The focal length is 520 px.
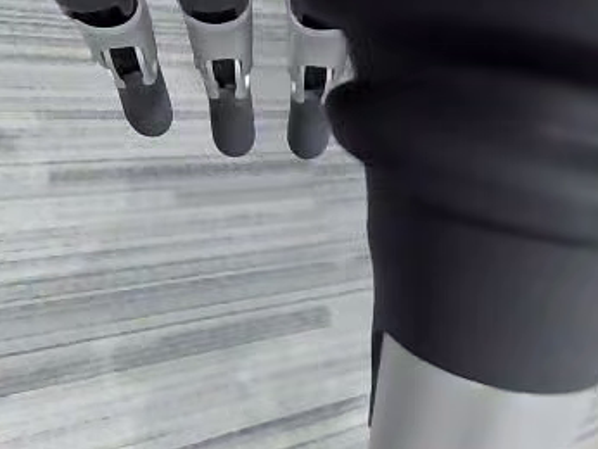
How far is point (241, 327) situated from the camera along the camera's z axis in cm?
65.8

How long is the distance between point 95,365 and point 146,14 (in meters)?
0.522

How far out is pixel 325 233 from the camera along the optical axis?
736 millimetres

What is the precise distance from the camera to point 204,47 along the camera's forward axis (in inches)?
5.78

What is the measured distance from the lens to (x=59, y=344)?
0.571 m

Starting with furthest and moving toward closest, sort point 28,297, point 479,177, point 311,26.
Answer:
1. point 28,297
2. point 311,26
3. point 479,177

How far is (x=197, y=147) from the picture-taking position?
674 millimetres

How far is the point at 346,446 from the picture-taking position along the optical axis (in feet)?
2.279

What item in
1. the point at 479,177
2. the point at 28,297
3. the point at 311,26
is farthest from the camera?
the point at 28,297

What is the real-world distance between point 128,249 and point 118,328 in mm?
90

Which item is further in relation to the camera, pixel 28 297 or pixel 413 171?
pixel 28 297

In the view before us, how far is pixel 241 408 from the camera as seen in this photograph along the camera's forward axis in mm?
642

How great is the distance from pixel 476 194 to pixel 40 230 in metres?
0.609

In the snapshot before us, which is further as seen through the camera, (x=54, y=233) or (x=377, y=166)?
(x=54, y=233)

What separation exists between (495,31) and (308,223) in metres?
0.681

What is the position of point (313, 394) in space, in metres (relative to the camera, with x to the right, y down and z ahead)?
(0.020, 0.224, 0.686)

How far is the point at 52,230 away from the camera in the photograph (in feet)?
1.924

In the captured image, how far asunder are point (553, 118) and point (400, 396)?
4.1 cm

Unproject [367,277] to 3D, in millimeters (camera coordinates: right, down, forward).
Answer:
(100, 77, 755)

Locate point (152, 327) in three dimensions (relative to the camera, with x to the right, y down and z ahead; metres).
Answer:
(-0.168, 0.119, 0.613)

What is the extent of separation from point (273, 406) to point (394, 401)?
627 mm

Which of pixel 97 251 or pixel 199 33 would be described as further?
pixel 97 251

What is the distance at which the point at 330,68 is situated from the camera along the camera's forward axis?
0.448 ft
